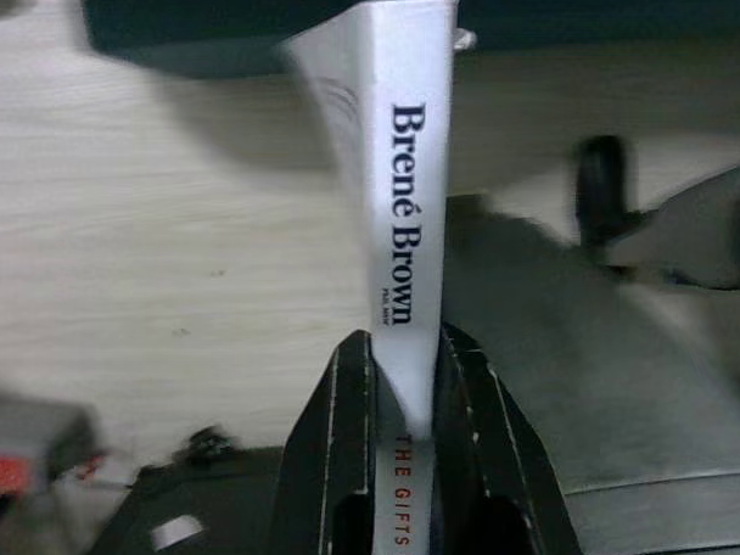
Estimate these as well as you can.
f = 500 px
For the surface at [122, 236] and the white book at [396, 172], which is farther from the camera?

surface at [122, 236]

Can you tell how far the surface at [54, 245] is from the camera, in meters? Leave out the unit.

0.651

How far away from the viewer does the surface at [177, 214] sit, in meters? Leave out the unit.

0.640

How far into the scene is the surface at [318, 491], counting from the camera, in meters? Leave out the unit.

0.065

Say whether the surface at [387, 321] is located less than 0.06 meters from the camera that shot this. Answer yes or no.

No

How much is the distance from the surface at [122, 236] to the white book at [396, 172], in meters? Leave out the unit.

0.658

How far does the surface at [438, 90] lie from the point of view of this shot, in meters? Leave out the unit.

0.071

